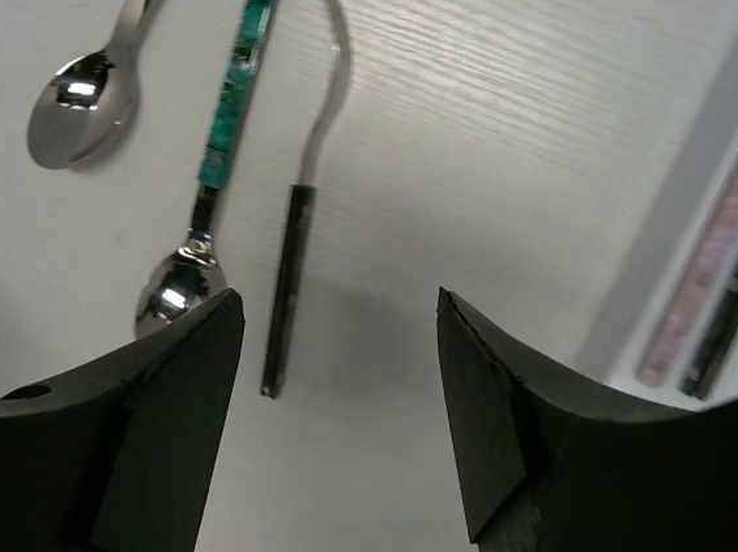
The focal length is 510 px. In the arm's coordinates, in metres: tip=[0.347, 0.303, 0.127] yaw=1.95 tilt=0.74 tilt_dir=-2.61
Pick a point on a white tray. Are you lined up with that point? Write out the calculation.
White tray: at (694, 206)
Spot straight below the gripper: (377, 245)
Offset right in the picture ≈ 0.144 m
Offset up in the picture ≈ 0.022 m
Picture right, in the arm's axes = (cos(yaw), sin(yaw)) = (cos(1.95), sin(1.95)) = (-0.370, 0.929)
Picture up, in the arm's axes = (-sin(yaw), cos(yaw)) = (-0.929, -0.370)
Move = offset right × picture right + offset up × picture up = 0.144 × (-0.370, 0.929) + 0.022 × (-0.929, -0.370) = (-0.074, 0.126) m
Target = tip + move = (0.347, 0.303) + (-0.074, 0.126) = (0.273, 0.429) m
Length of the move = √((-0.074)² + 0.126²) = 0.146 m
Lined up (within 0.02 m)? 0.146 ≥ 0.02, so no
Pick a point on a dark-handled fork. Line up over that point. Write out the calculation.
Dark-handled fork: at (289, 278)
Spot straight below the gripper: (377, 245)
Offset right in the picture ≈ -0.045 m
Offset up in the picture ≈ -0.018 m
Picture right, in the arm's axes = (cos(yaw), sin(yaw)) = (cos(1.95), sin(1.95)) = (-0.370, 0.929)
Picture up, in the arm's axes = (-sin(yaw), cos(yaw)) = (-0.929, -0.370)
Move = offset right × picture right + offset up × picture up = -0.045 × (-0.370, 0.929) + (-0.018) × (-0.929, -0.370) = (0.033, -0.035) m
Target = tip + move = (0.347, 0.303) + (0.033, -0.035) = (0.380, 0.268) m
Length of the move = √(0.033² + (-0.035)²) = 0.048 m
Already lined up (within 0.02 m)? 0.048 ≥ 0.02, so no
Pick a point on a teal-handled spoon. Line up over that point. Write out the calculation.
Teal-handled spoon: at (237, 95)
Spot straight below the gripper: (377, 245)
Offset right in the picture ≈ -0.067 m
Offset up in the picture ≈ 0.071 m
Picture right, in the arm's axes = (cos(yaw), sin(yaw)) = (cos(1.95), sin(1.95)) = (-0.370, 0.929)
Picture up, in the arm's axes = (-sin(yaw), cos(yaw)) = (-0.929, -0.370)
Move = offset right × picture right + offset up × picture up = -0.067 × (-0.370, 0.929) + 0.071 × (-0.929, -0.370) = (-0.041, -0.089) m
Target = tip + move = (0.347, 0.303) + (-0.041, -0.089) = (0.306, 0.214) m
Length of the move = √((-0.041)² + (-0.089)²) = 0.098 m
Already lined up (within 0.02 m)? 0.098 ≥ 0.02, so no
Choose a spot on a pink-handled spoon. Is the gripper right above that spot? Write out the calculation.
Pink-handled spoon: at (86, 95)
Spot straight below the gripper: (377, 245)
Offset right in the picture ≈ -0.135 m
Offset up in the picture ≈ 0.070 m
Picture right, in the arm's axes = (cos(yaw), sin(yaw)) = (cos(1.95), sin(1.95)) = (-0.370, 0.929)
Picture up, in the arm's axes = (-sin(yaw), cos(yaw)) = (-0.929, -0.370)
Move = offset right × picture right + offset up × picture up = -0.135 × (-0.370, 0.929) + 0.070 × (-0.929, -0.370) = (-0.015, -0.151) m
Target = tip + move = (0.347, 0.303) + (-0.015, -0.151) = (0.332, 0.152) m
Length of the move = √((-0.015)² + (-0.151)²) = 0.152 m
Lined up (within 0.02 m)? 0.152 ≥ 0.02, so no
